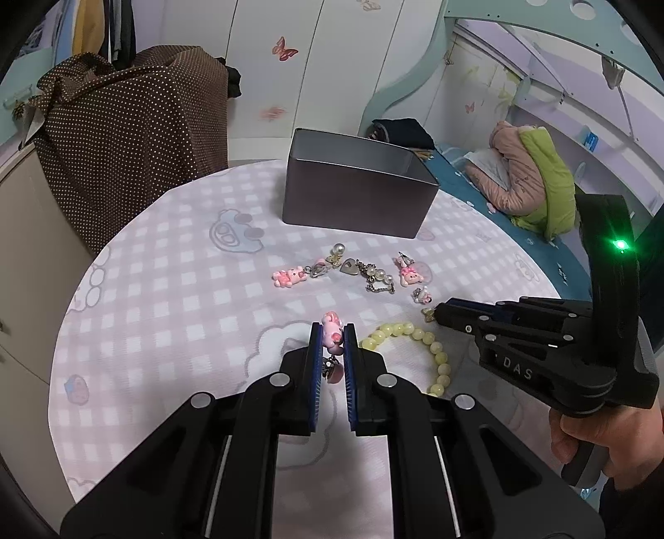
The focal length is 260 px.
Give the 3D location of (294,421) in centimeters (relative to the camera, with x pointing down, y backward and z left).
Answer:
(4.6, -6.6, 1.1)

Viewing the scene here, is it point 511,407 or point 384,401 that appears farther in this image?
point 511,407

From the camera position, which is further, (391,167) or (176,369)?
(391,167)

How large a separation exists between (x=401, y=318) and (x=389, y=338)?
2.2 centimetres

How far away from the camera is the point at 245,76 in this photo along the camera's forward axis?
91.3cm

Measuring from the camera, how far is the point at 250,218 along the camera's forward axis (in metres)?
0.236

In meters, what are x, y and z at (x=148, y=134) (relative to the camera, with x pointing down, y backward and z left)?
(-0.289, -0.391, 0.401)

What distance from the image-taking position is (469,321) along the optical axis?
159mm

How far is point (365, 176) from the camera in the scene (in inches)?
8.12

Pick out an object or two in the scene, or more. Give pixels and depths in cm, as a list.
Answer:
- round table [165,299]: 15.7 cm
- heart-shaped tag [349,267]: 21.4 cm
- small pink bear-shaped charm [332,331]: 12.1 cm

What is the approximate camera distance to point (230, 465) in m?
0.042

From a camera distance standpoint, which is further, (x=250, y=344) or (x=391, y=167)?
(x=391, y=167)

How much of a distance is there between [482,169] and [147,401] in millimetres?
1547

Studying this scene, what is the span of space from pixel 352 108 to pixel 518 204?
1.009 m

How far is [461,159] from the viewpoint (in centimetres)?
131.5

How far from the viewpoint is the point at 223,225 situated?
22.2 centimetres

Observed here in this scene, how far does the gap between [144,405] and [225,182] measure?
0.811 ft

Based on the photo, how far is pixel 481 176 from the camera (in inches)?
46.21
